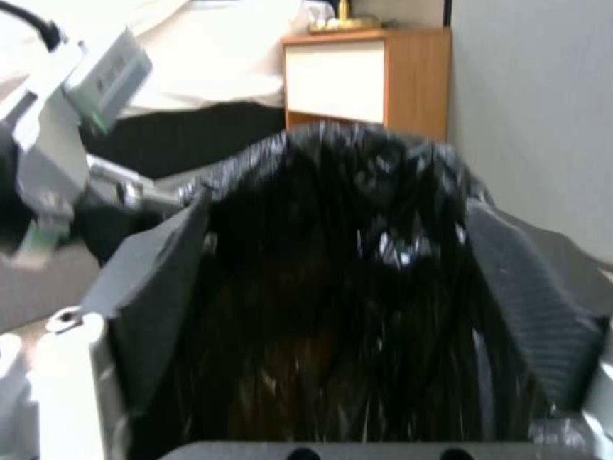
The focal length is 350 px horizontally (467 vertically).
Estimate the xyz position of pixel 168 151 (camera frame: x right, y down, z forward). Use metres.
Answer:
(-0.364, -0.157, 0.922)

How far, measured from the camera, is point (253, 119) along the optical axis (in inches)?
41.66

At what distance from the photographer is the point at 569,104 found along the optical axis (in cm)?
77.4

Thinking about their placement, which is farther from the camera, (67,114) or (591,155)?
(591,155)

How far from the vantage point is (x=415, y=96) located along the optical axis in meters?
0.866

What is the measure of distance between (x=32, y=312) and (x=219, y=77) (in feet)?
1.970

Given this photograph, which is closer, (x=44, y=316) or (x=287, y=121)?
(x=44, y=316)

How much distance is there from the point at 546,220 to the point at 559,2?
383 millimetres

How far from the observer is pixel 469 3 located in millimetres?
887

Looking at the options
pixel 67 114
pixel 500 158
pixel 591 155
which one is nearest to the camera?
pixel 67 114

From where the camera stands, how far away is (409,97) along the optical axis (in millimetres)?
849

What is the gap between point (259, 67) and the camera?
99.9 cm

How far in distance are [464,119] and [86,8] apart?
3.096ft

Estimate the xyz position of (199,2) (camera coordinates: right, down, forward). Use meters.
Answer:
(-0.278, -0.445, 0.902)

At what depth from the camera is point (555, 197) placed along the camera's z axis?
0.844m

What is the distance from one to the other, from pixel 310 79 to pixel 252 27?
7.96 inches

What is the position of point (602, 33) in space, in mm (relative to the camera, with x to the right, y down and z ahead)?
(619, -309, 700)

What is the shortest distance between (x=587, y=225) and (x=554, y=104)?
9.08 inches

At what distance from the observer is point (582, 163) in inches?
30.82

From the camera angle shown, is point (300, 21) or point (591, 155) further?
point (300, 21)

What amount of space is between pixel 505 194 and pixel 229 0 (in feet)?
2.818

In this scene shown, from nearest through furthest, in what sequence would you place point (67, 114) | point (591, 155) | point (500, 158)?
point (67, 114) → point (591, 155) → point (500, 158)

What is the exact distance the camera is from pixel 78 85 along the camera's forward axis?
161 mm
